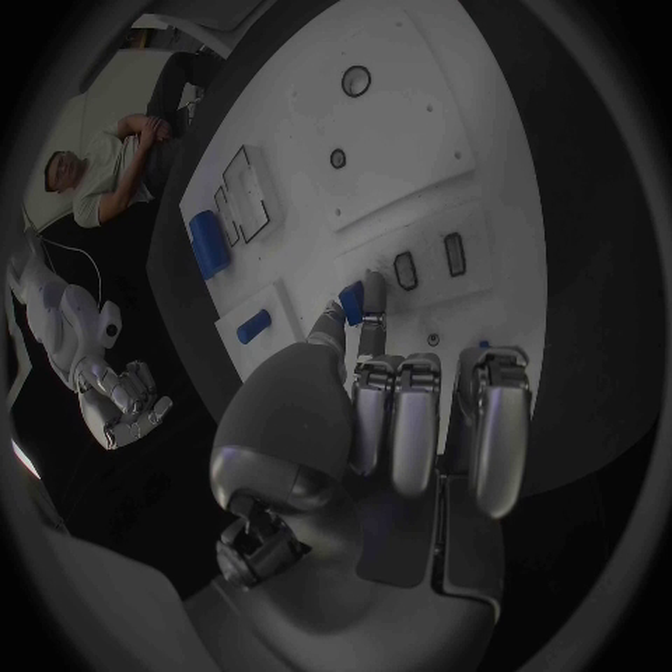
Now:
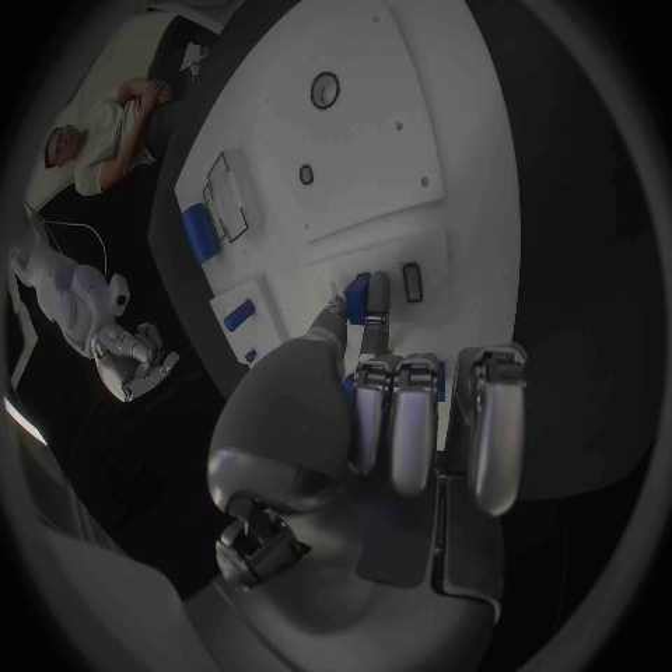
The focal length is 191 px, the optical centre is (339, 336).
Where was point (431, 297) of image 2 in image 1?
[474, 267]
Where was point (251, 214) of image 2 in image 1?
[272, 209]
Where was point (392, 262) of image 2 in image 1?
[433, 236]
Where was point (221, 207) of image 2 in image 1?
[237, 207]
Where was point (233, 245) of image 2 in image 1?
[246, 250]
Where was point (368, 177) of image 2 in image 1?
[404, 154]
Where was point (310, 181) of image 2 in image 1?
[342, 164]
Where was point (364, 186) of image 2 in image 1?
[400, 164]
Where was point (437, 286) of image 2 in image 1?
[478, 255]
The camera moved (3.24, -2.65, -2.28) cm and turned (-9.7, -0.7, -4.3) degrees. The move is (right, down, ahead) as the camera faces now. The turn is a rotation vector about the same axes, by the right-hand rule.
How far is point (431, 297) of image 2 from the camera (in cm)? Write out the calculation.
Match in image 1: (474, 267)
Lens distortion: too large to triangulate
Depth ≈ 12.3 cm
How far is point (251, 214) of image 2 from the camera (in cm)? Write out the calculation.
Match in image 1: (272, 209)
Lens distortion: too large to triangulate
Depth ≈ 15.3 cm
